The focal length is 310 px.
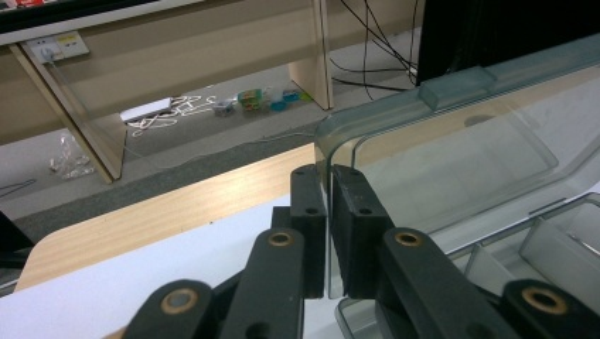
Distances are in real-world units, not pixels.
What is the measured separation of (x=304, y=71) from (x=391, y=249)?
6.202 ft

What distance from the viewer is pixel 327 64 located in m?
1.619

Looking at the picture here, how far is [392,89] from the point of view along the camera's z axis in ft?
6.016

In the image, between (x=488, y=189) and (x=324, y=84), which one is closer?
(x=488, y=189)

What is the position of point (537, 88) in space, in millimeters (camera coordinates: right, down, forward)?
(101, -35, 129)

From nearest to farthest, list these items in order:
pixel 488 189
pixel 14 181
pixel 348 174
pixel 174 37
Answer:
pixel 348 174 < pixel 488 189 < pixel 174 37 < pixel 14 181

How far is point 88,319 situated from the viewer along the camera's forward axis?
0.233m

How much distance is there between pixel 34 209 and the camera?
4.649 feet

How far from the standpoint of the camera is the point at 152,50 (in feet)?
4.192

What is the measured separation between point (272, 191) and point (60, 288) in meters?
0.210

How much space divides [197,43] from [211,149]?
1.743 ft

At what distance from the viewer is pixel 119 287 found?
0.828 feet

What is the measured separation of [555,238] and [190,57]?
1442 millimetres

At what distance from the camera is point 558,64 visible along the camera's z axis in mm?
123

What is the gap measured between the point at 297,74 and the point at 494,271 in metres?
1.946

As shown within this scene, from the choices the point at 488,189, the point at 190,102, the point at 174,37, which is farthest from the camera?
the point at 190,102

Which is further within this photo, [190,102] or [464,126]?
[190,102]

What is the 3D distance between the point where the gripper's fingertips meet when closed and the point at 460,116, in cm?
6.1

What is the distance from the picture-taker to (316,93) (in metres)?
1.821

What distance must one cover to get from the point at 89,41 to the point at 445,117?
143.8 centimetres

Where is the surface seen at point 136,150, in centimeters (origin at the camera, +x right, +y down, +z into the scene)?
(-91.5, -11.0, 171.8)

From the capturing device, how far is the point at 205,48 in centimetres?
136.5

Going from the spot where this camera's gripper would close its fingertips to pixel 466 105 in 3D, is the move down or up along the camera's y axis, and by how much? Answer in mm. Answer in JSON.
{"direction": "up", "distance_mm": 32}

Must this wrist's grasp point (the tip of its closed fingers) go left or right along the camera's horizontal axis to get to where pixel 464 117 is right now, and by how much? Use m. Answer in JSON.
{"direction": "right", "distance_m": 0.057}

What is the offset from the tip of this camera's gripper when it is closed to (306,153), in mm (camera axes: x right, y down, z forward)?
(-1, -29, 283)

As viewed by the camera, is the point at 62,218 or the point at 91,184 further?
the point at 91,184

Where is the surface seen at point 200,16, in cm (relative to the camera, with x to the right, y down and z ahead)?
(-41.6, -64.6, 128.1)
